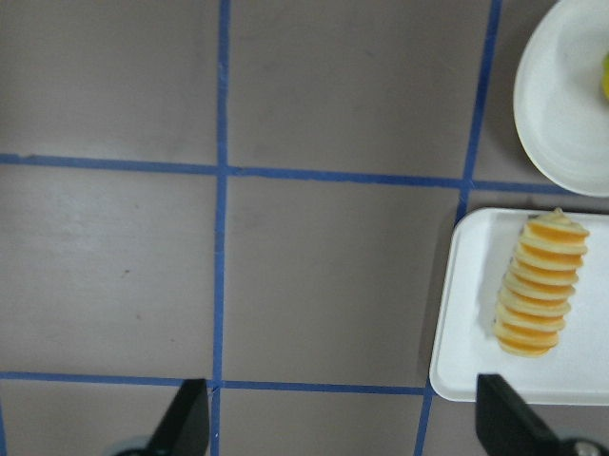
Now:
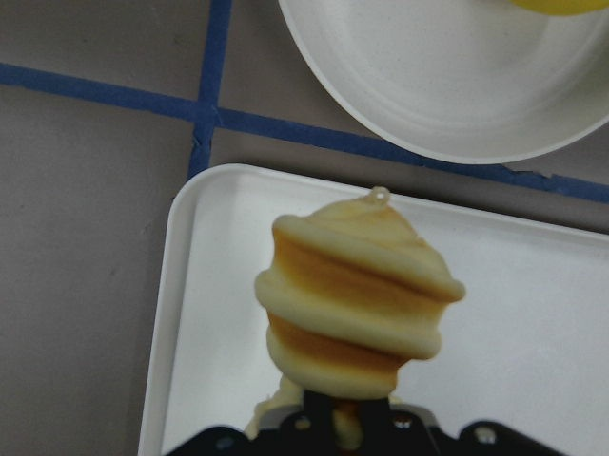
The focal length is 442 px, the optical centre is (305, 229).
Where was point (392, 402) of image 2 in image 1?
on the gripper
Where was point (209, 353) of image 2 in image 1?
[467, 307]
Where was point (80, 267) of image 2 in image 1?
[399, 269]
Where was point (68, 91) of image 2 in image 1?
[397, 183]
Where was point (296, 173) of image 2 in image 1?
[512, 208]
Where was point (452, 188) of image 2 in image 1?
[596, 205]
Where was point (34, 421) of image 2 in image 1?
[371, 353]
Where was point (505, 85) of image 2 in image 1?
out of view
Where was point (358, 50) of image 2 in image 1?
[547, 144]
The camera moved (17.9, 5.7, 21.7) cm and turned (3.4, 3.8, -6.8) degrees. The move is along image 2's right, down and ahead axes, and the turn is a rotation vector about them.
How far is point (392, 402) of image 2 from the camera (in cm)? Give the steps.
In image 1: it moves with the camera, so can't triangulate
Depth by eye ~ 13.6 cm
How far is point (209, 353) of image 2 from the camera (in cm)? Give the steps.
In image 1: (467, 307)
Lens distortion: small
Corrected for the turn = (467, 307) rotated by (-3.4, -3.8, 6.8) degrees = (425, 349)
Parallax in x = 425 - 209 = 216 px
Pixels from centre = 425 - 305 = 120 px
Depth = (focal length * move right - pixels from centre * move ahead) / parallax = (442 * 17.9 - 120 * 21.7) / 216 = (7911.8 - 2604) / 216 = 5307.8 / 216 = 24.6 cm
